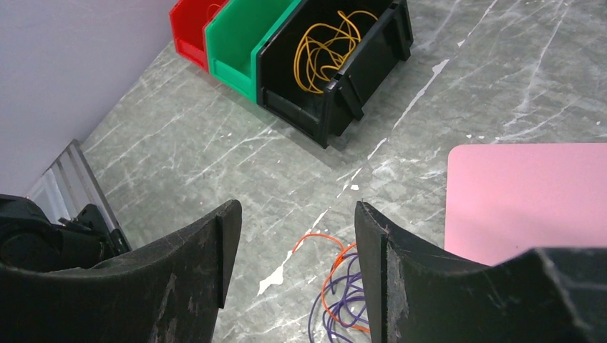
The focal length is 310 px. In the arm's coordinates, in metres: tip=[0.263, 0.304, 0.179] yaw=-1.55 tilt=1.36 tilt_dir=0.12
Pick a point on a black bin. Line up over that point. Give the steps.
Black bin: at (321, 113)
Where the gripper would land: (376, 265)
Error right in the image ≈ -0.028 m
Error up in the image ≈ 0.139 m
Image right, in the arm's axes = (cos(yaw), sin(yaw)) = (cos(-1.55), sin(-1.55)) = (0.021, -1.000)
Image up, in the arm's axes = (-sin(yaw), cos(yaw)) = (1.000, 0.021)
Move = error right * image right + error up * image up = -0.028 * (0.021, -1.000) + 0.139 * (1.000, 0.021) = (0.138, 0.031) m
Target = tip + move = (0.263, 0.304) + (0.138, 0.031) = (0.401, 0.335) m
Length of the move = sqrt(0.138^2 + 0.031^2) = 0.141 m
Already lined up (within 0.02 m)? 0.141 >= 0.02, so no
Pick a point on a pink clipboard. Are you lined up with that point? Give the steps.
Pink clipboard: at (527, 189)
Where the gripper would land: (376, 265)
Error right in the image ≈ 0.134 m
Error up in the image ≈ 0.052 m
Image right, in the arm's axes = (cos(yaw), sin(yaw)) = (cos(-1.55), sin(-1.55)) = (0.021, -1.000)
Image up, in the arm's axes = (-sin(yaw), cos(yaw)) = (1.000, 0.021)
Move = error right * image right + error up * image up = 0.134 * (0.021, -1.000) + 0.052 * (1.000, 0.021) = (0.055, -0.133) m
Target = tip + move = (0.263, 0.304) + (0.055, -0.133) = (0.318, 0.171) m
Length of the move = sqrt(0.055^2 + (-0.133)^2) = 0.144 m
Lined up (within 0.02 m)? 0.144 >= 0.02, so no
